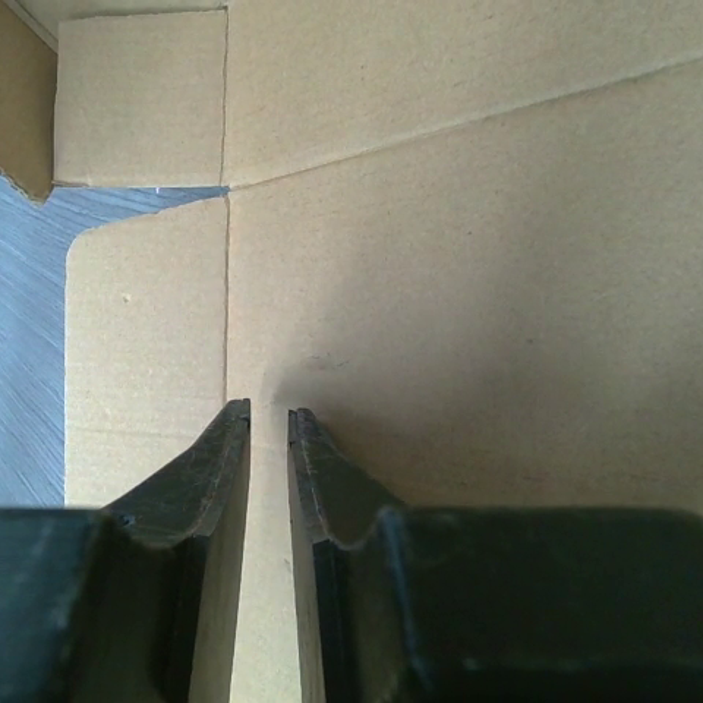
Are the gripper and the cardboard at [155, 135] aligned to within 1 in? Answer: no
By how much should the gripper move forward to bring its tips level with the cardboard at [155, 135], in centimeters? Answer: around 8.6 cm
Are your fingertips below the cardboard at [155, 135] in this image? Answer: yes
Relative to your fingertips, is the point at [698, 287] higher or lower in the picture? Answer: higher
